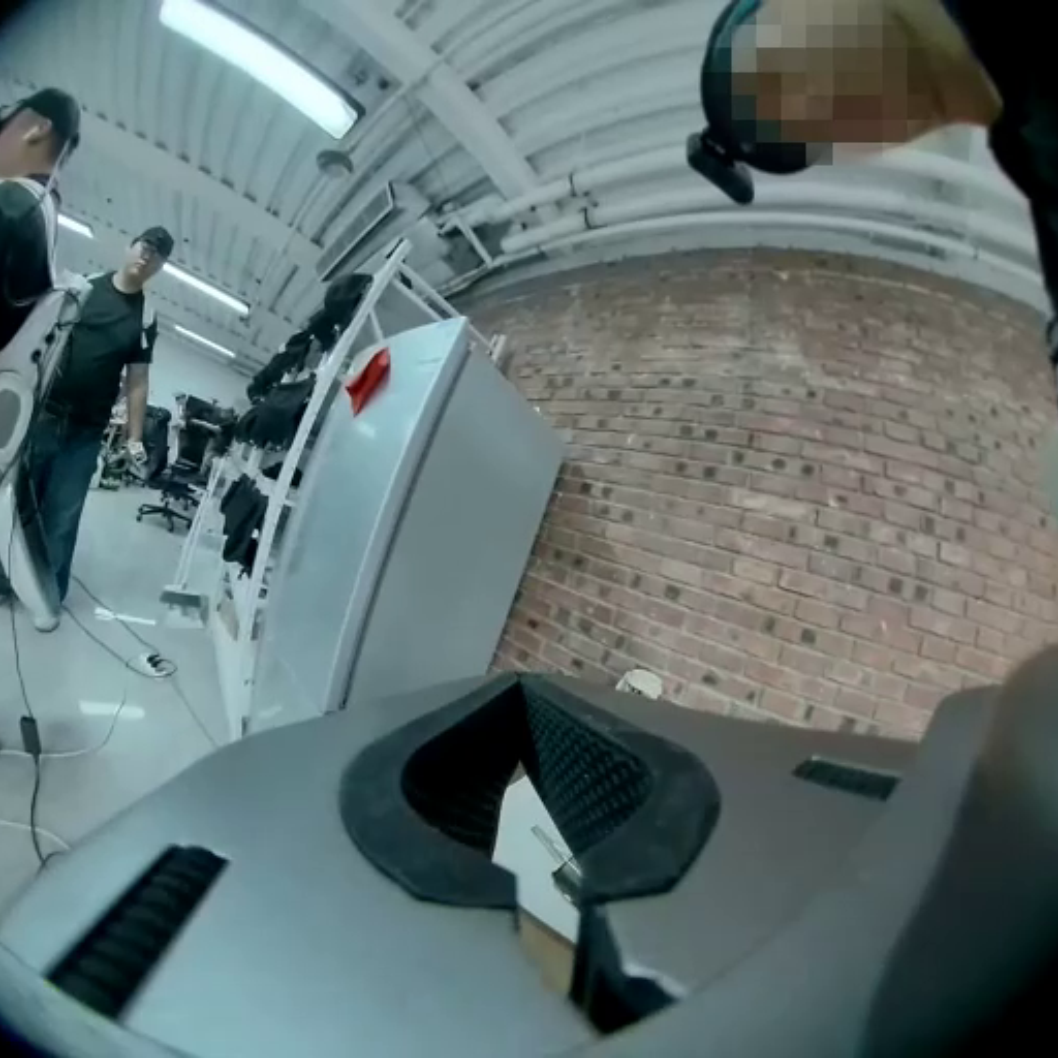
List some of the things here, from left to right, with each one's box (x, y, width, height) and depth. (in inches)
1. white metal rack: [165, 242, 339, 496]; 37.6 in
2. white refrigerator: [248, 318, 314, 416]; 23.2 in
3. red cloth: [345, 347, 46, 68]; 24.4 in

